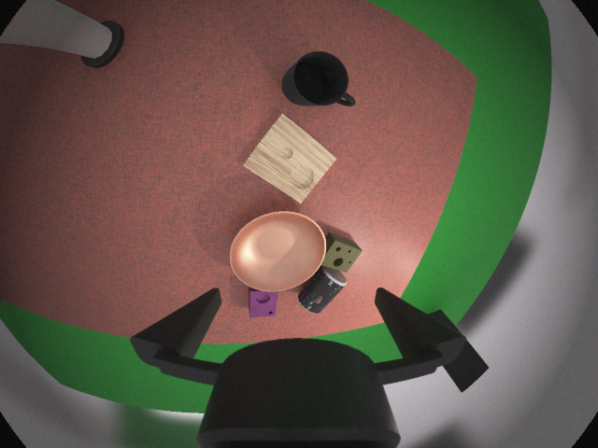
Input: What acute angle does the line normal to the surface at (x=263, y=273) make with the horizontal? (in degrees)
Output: 50
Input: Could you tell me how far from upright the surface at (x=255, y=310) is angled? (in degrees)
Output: 90
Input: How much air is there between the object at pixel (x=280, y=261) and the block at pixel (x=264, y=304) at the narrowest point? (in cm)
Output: 1.5
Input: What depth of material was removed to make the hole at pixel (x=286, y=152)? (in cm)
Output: 0.4
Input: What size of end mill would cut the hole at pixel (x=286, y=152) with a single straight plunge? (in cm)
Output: 2.2
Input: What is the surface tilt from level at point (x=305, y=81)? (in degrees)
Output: 0
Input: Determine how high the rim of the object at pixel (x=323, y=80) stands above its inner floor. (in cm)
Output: 8.7
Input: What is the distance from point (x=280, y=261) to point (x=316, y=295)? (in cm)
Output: 11.4
